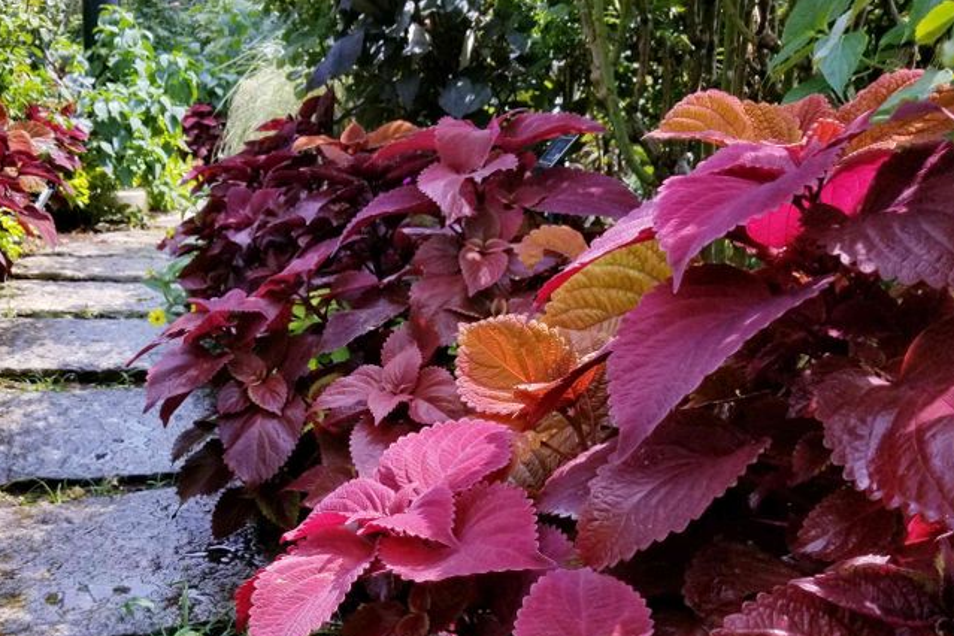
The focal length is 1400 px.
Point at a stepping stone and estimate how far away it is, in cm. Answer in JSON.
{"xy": [35, 572], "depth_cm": 171.9}
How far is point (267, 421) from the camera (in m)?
1.605
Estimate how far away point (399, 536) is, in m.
0.975
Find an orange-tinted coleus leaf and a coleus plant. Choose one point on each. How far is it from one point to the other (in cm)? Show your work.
Orange-tinted coleus leaf: pixel (511, 365), depth ≈ 103.8 cm
Coleus plant: pixel (350, 288), depth ≈ 159.8 cm
Difference in the image plane ≈ 17.6 cm
Depth difference = 159.8 − 103.8 = 56.0 cm
Straight-line distance = √(difference in the image plane² + depth difference²) = √(17.6² + 56.0²) = 58.7 cm
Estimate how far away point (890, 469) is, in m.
0.834
